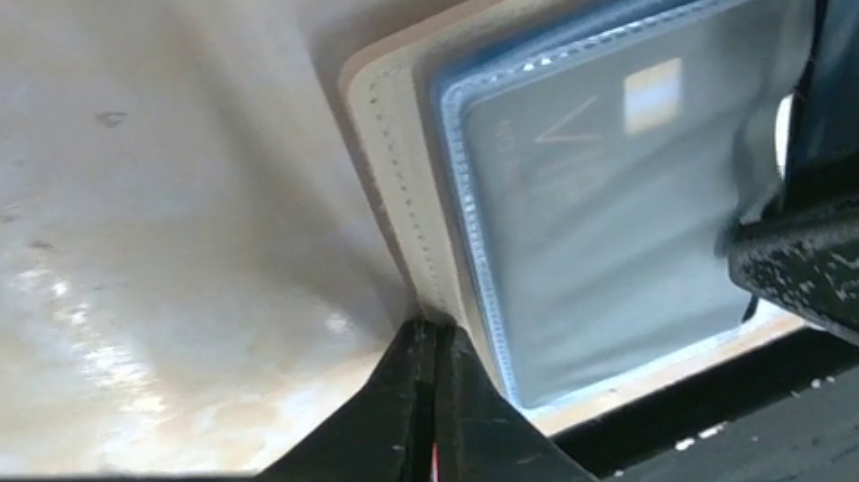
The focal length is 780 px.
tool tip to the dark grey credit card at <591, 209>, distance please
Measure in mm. about 41 millimeters
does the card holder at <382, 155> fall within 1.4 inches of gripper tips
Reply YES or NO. NO
